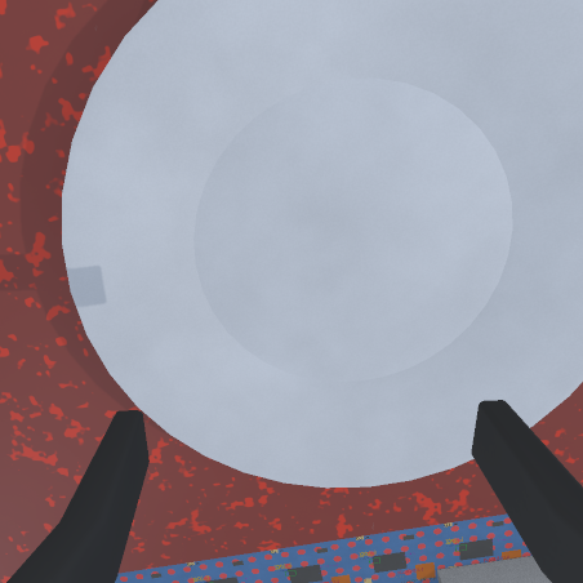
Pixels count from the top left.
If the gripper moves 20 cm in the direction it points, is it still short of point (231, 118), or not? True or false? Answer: False.
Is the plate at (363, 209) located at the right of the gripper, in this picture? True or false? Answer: True.
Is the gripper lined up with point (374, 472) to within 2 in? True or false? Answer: False.
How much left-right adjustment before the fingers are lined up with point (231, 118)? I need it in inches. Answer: 0.8 in to the left.
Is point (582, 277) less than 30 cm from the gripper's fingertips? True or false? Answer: True.
